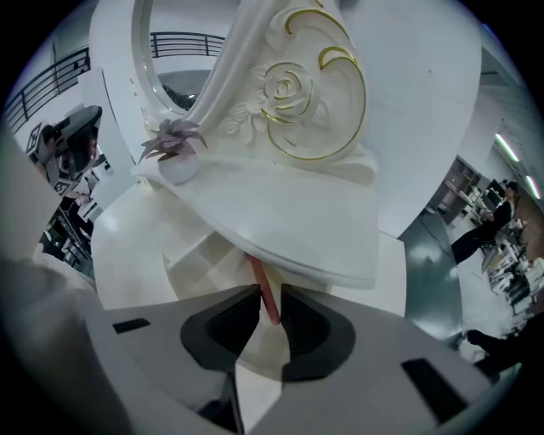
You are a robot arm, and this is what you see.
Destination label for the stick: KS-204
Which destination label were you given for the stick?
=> The destination label for the stick is KS-204.
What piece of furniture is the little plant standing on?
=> It is standing on a white vanity with carved, gold-trimmed decoration.
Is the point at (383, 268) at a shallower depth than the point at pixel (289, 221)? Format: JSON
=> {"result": false}
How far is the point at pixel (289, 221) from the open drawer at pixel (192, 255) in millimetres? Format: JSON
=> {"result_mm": 113}
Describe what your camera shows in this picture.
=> A gripper with black fingertips is at a reddish stick near an open drawer of an ornate white vanity, with a small potted plant on top and a busy workspace in the background.
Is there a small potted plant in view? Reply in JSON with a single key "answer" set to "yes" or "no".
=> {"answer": "yes"}
